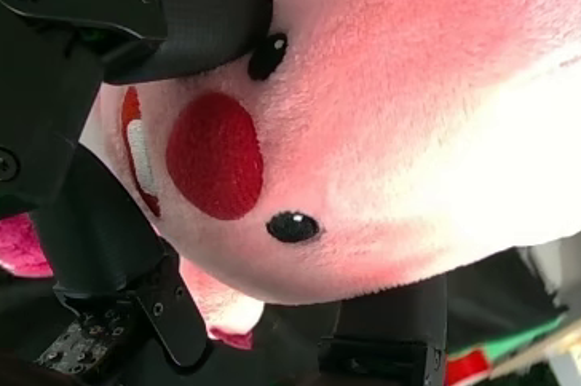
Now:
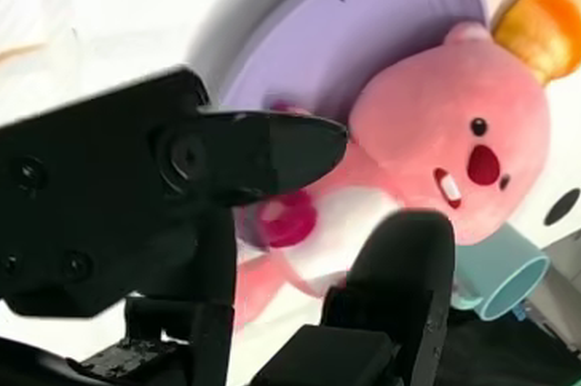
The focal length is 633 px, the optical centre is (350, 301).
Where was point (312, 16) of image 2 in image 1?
out of view
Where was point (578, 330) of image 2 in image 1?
[568, 270]
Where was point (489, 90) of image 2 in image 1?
out of view
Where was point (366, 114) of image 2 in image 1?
out of view
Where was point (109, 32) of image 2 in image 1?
out of view
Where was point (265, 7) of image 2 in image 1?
out of view
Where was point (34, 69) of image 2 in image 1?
out of view
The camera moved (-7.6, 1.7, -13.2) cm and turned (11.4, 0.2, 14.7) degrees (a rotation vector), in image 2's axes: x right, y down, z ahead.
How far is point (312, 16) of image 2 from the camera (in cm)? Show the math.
Same point in image 1: out of view, so can't triangulate
Depth by eye ≈ 31.4 cm
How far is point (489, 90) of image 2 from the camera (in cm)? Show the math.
Same point in image 1: out of view, so can't triangulate
Depth by eye ≈ 33.4 cm
